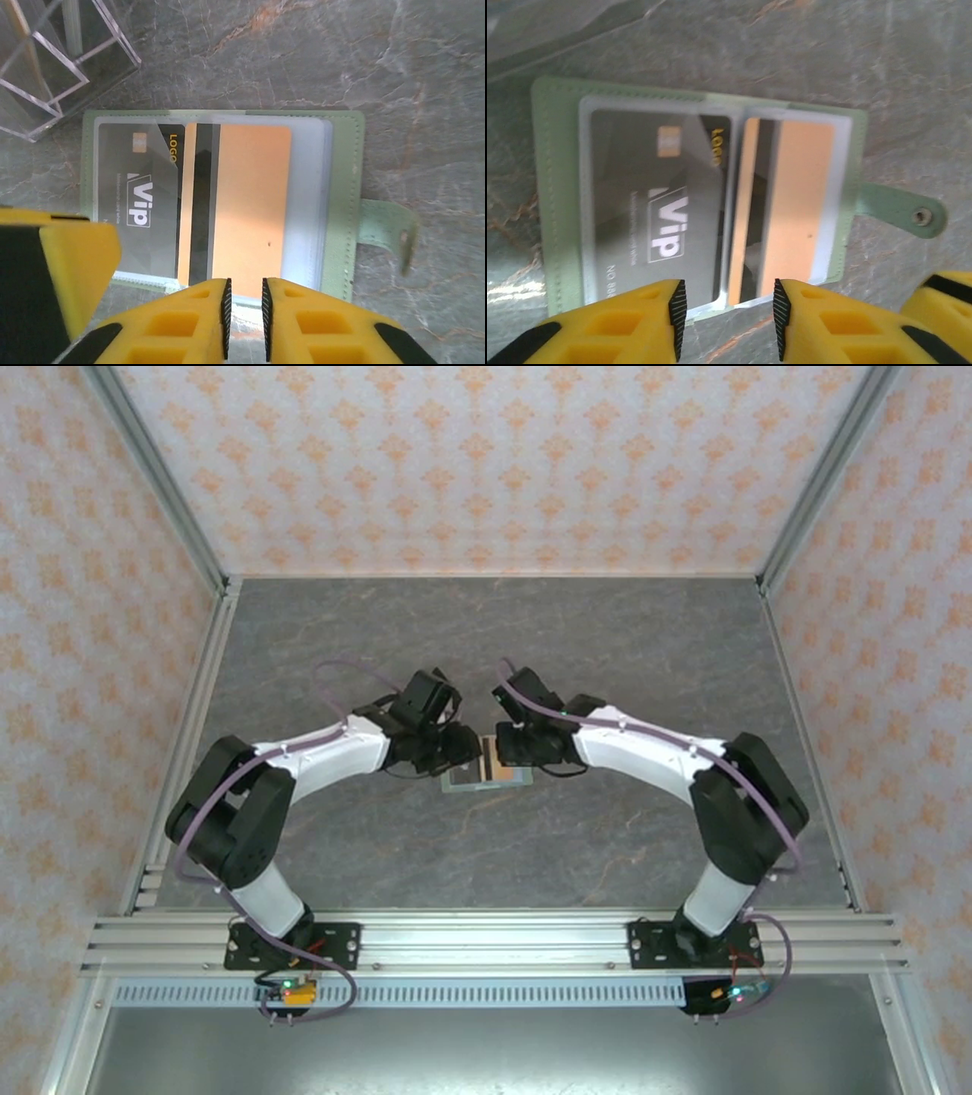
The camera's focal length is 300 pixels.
Which way is the grey card at pixel (653, 220) from the hand, and how far along each of the hand's axes (millimetres)? Digits only. Count right and up and forward as positive.
Answer: -31, 5, 33
The holder at pixel (559, 197): lateral and vertical shift needed to align the TCP (millimetres)? Digits only. Positive means right and up.
Answer: -59, 23
Distance from the jaw tips to the holder at pixel (559, 197) along the approach axis (millimetres)? Digits only.
Answer: 20
